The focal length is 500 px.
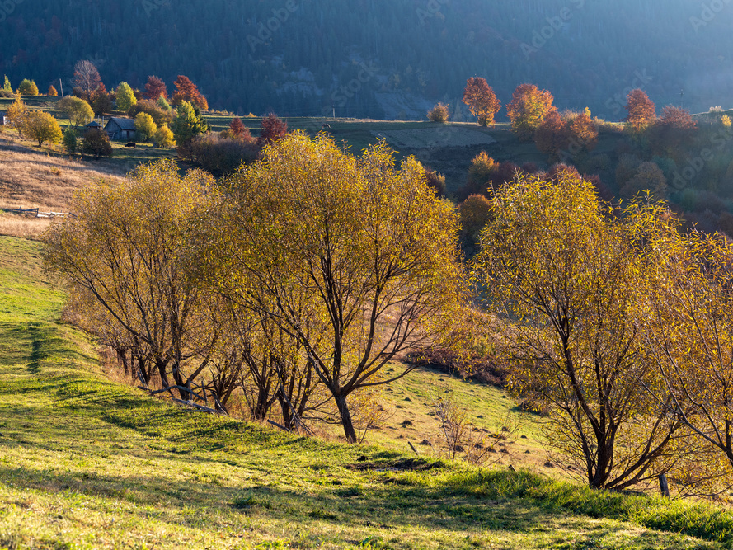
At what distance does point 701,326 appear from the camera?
52.3ft

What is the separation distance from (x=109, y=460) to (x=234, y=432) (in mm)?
6593

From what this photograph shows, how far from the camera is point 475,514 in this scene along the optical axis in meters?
13.6

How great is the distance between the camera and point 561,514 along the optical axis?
13.5 m

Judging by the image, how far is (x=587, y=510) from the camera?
13.8m

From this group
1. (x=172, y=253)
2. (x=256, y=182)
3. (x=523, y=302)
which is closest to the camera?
(x=523, y=302)

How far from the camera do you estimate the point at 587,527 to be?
12410mm

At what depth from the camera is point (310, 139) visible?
2438 cm

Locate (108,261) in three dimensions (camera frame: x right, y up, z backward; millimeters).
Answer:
(-15438, 793, -30427)

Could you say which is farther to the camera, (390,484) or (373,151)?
(373,151)

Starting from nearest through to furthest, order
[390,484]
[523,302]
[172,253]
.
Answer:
[390,484]
[523,302]
[172,253]

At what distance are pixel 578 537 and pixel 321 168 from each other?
669 inches

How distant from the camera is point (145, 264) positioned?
29.7 metres

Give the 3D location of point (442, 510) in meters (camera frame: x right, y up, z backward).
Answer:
(2.13, -6.58, -14.01)

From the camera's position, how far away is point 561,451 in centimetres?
2081

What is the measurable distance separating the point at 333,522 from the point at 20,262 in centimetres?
5292

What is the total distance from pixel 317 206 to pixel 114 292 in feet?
55.4

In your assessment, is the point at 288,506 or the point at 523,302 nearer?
the point at 288,506

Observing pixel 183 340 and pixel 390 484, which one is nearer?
pixel 390 484

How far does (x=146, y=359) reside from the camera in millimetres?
32126

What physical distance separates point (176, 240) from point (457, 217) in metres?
15.7

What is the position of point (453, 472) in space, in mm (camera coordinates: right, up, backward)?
(3006, -6833, -17340)

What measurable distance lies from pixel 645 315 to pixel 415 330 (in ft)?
39.0
